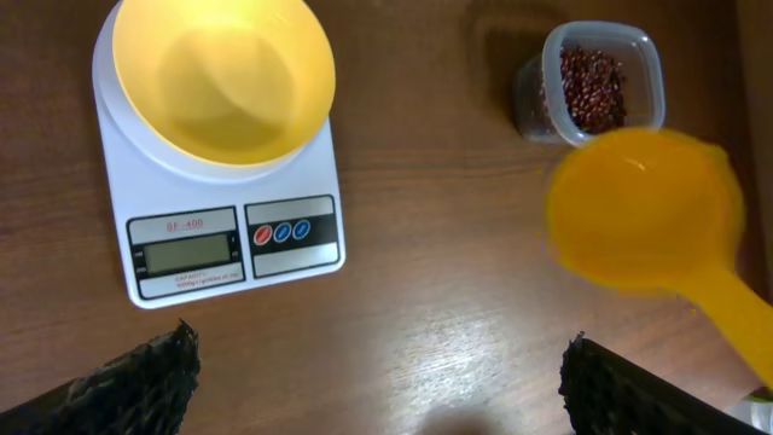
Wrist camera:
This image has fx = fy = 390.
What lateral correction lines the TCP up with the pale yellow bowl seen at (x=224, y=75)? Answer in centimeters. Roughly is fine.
Looks like 11 cm to the left.

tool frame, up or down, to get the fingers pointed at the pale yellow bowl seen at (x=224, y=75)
Move up.

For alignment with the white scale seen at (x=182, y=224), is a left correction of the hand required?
yep

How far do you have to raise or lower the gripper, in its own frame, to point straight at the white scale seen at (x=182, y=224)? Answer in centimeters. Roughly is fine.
It's 5 cm down.

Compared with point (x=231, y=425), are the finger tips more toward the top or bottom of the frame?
The finger tips are closer to the top edge than point (x=231, y=425).

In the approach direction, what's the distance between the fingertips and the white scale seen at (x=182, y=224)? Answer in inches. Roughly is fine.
Around 7 in to go.

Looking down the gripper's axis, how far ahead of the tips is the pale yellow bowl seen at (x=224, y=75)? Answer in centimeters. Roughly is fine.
The pale yellow bowl seen at (x=224, y=75): 21 cm.

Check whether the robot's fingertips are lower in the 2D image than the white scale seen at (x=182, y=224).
Yep.

